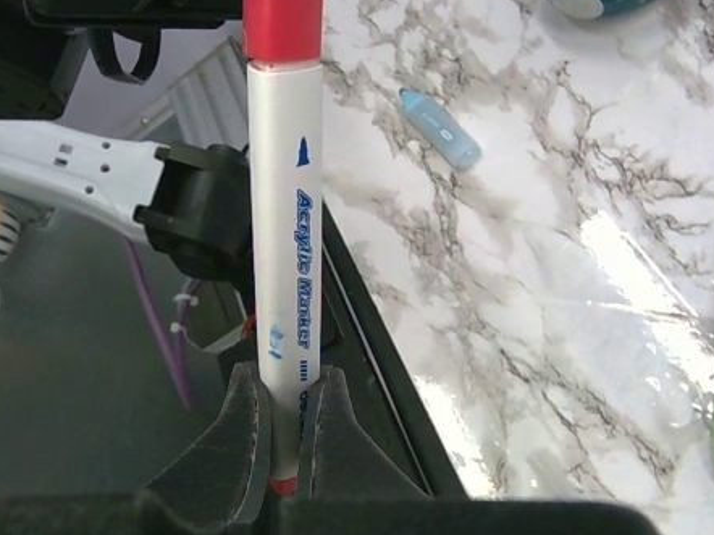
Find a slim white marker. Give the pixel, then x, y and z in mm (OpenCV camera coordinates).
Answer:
(288, 214), at (-12, -9, 109)

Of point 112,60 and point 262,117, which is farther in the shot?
point 112,60

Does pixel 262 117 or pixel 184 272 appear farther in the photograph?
pixel 184 272

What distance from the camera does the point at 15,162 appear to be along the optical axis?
0.408 metres

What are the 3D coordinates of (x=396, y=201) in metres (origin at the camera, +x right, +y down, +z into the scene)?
(0.032, -0.054, 0.525)

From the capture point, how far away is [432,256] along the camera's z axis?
0.491 meters

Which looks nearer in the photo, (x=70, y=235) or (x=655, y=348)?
(x=655, y=348)

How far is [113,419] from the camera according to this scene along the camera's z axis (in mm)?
576

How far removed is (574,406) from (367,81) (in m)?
0.341

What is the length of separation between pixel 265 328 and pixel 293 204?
26 millimetres

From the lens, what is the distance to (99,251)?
2.218ft

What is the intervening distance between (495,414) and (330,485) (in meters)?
0.367

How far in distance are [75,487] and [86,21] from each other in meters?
0.538

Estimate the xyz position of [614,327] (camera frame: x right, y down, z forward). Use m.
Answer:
(0.165, 0.039, 0.413)

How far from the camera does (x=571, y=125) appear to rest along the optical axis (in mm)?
479

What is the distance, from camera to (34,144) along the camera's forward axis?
0.413m

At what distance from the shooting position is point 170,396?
55.5cm

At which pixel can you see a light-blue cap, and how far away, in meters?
[441,128], 0.514 meters

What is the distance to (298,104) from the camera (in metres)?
0.102
